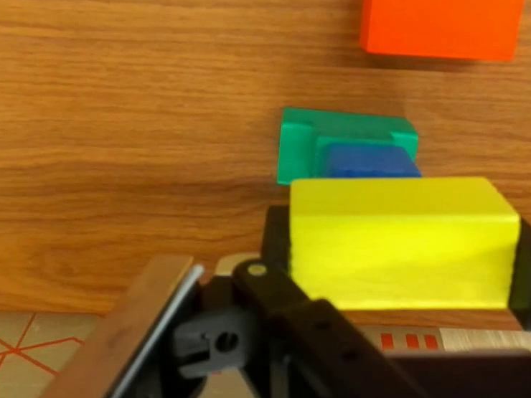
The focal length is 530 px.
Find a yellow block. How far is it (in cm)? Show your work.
Position in the image: (404, 242)
Opposite edges: (291, 244), (516, 242)
Size in the image = sqrt((516 - 291)^2 + (244 - 242)^2) = 225 px
True size ≈ 6.1 cm
Depth = focal length * true size / size in the image = 530 * 6.1 / 225 = 14.4 cm
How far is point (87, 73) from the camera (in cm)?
24.3
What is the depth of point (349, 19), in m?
0.24
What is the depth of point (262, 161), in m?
0.26
